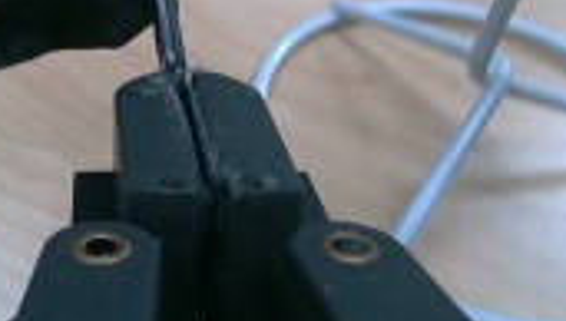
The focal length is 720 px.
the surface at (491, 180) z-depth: 22.9 centimeters
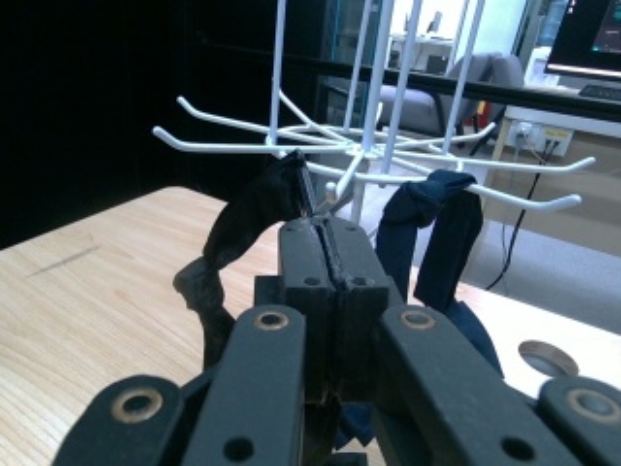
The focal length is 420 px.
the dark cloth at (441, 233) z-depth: 19.6 centimeters
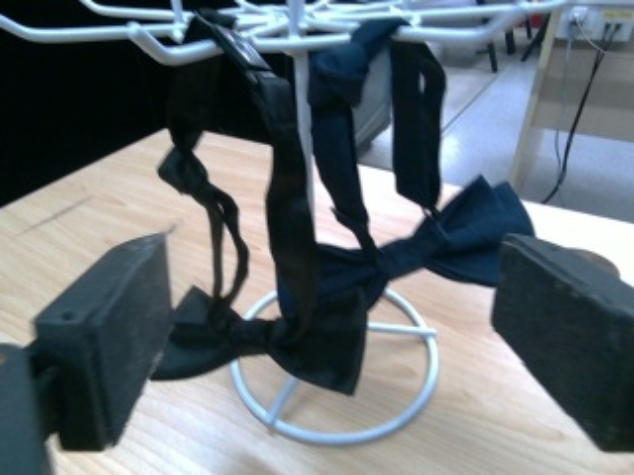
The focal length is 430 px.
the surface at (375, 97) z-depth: 189.8 centimeters
